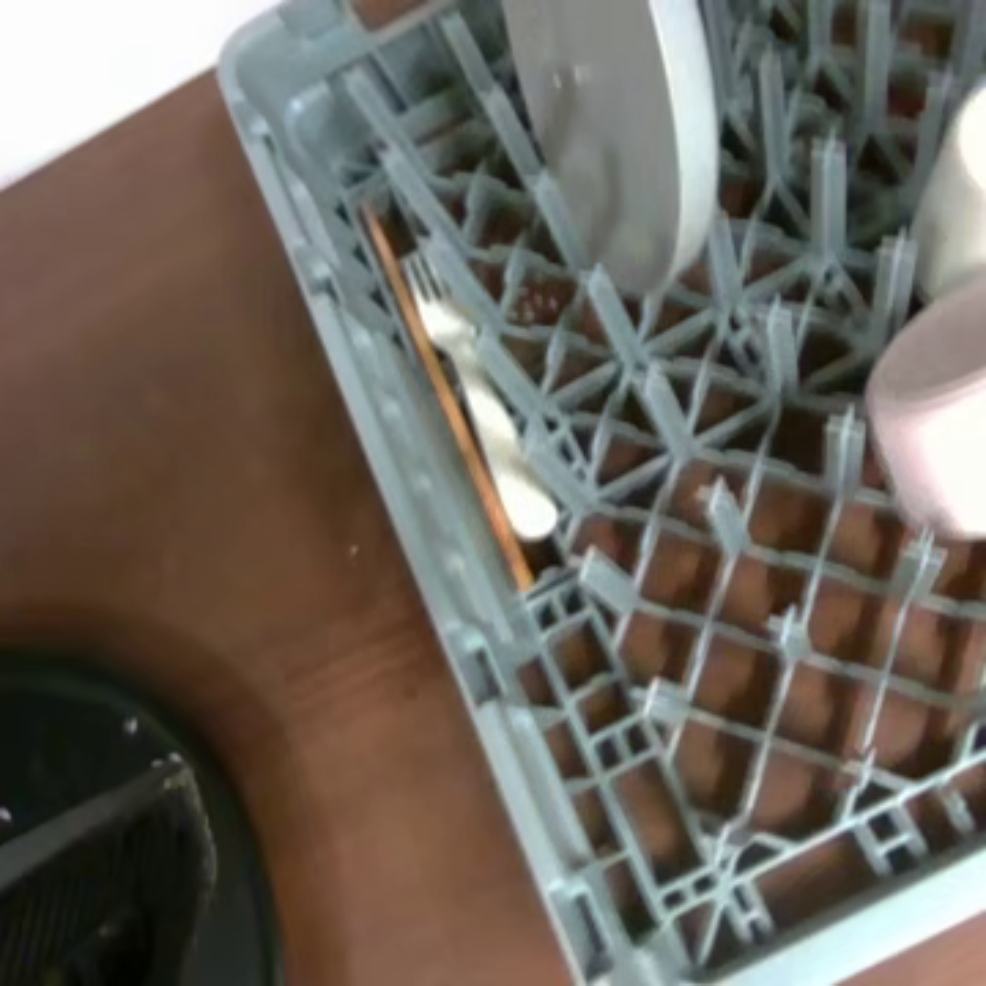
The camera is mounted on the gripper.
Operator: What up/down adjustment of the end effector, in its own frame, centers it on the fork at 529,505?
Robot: down: 106 millimeters
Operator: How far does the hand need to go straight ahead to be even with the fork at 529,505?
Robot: about 299 millimeters
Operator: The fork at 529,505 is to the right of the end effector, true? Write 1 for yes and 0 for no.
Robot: 0
